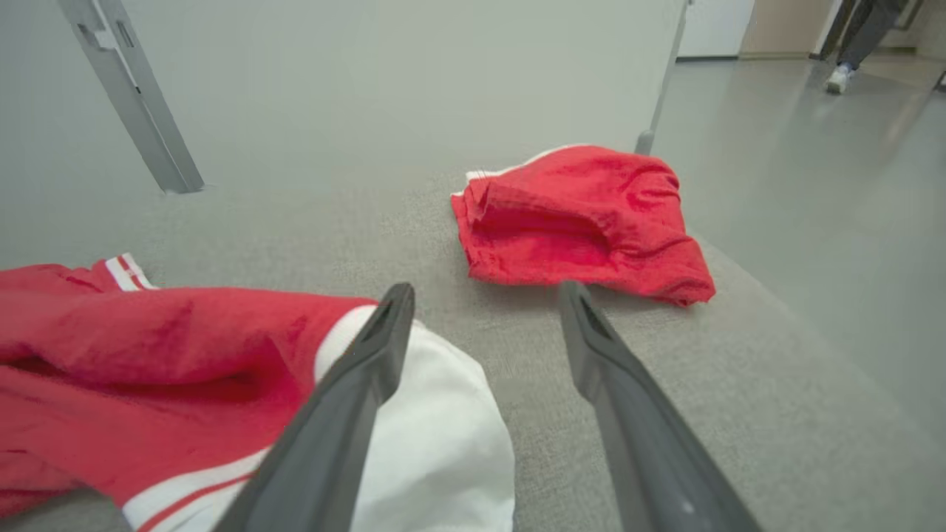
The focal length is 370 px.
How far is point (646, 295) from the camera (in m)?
0.22
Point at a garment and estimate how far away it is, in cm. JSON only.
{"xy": [566, 216], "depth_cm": 21.4}
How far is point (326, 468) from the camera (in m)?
0.06
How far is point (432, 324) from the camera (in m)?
0.22
